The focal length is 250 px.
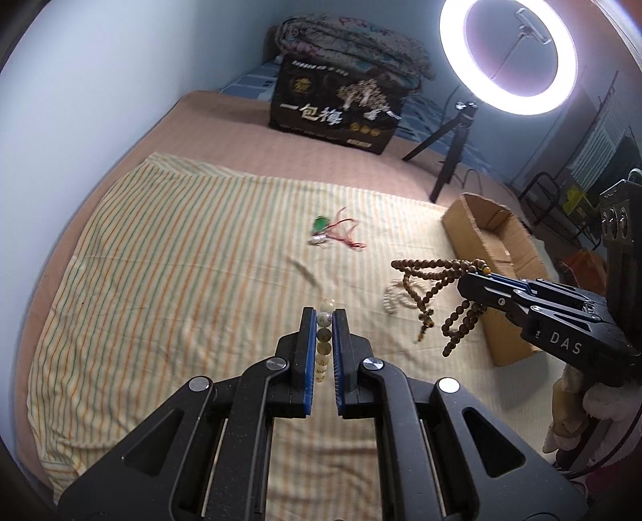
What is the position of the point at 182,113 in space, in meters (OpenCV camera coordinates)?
(-0.274, -0.275, 0.372)

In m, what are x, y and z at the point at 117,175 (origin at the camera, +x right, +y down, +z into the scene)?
(-0.283, -0.107, 0.243)

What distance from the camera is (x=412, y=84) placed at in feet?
2.92

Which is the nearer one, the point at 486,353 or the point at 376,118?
the point at 486,353

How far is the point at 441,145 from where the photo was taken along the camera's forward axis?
2.200 feet

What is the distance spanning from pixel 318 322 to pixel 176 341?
13.7cm

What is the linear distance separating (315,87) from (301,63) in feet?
0.17

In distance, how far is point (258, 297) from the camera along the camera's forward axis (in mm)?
217

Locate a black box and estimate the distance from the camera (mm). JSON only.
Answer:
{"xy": [333, 108], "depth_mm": 385}

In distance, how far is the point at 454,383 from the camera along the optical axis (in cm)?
6.1

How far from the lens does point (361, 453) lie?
0.16 meters

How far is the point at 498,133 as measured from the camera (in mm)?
1391

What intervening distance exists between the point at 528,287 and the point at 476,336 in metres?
0.14

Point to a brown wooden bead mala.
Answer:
(433, 281)

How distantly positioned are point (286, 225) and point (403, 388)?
233 millimetres

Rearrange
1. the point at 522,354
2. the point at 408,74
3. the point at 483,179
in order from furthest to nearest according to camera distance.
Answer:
the point at 408,74
the point at 483,179
the point at 522,354

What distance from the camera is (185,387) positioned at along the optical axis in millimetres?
61

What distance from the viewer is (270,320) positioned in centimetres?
20.8

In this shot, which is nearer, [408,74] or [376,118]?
[376,118]
